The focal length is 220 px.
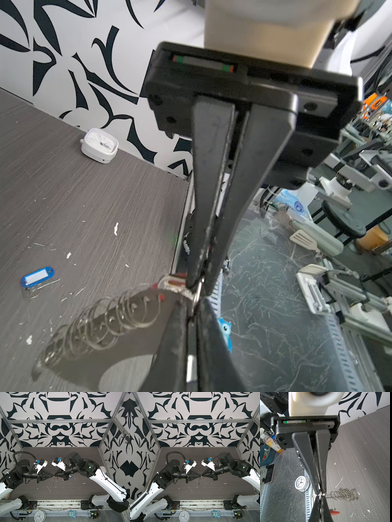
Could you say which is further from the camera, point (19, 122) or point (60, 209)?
point (19, 122)

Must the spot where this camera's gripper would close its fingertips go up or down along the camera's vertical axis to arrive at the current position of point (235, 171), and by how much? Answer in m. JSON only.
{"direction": "up", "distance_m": 0.057}

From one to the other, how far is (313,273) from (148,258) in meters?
0.521

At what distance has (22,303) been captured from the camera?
351 millimetres

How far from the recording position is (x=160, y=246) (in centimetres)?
54.0

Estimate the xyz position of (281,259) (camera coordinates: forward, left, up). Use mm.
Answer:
(708, -271, -186)

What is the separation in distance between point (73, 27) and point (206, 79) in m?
0.706

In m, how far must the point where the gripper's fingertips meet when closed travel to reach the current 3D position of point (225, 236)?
0.035

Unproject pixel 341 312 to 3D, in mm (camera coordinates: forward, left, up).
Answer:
(644, -412, -308)

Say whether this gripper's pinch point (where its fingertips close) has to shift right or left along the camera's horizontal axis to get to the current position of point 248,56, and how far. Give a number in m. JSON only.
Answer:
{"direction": "right", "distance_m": 0.028}

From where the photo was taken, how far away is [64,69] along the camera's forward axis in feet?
2.124

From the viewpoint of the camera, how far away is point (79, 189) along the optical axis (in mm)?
541

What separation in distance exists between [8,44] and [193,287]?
88.9 centimetres

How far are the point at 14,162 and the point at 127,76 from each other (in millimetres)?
369

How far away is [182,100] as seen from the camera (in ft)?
0.353

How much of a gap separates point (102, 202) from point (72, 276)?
185mm

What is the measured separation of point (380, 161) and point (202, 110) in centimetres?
60.1

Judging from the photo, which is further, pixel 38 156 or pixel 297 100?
pixel 38 156

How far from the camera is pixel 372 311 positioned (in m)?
0.747

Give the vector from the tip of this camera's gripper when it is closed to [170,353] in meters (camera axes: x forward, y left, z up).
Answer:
(-0.029, 0.005, 0.003)

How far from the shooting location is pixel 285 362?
490 millimetres

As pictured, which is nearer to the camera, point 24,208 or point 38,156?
point 24,208

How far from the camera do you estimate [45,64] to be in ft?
2.112

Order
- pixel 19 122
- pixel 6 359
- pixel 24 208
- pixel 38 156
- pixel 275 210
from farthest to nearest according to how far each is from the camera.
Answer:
pixel 275 210
pixel 19 122
pixel 38 156
pixel 24 208
pixel 6 359

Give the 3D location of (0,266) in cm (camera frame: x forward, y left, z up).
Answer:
(36.9, 33.2, -11.0)

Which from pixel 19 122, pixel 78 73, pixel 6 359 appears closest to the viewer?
pixel 6 359

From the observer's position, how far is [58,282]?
0.393 metres
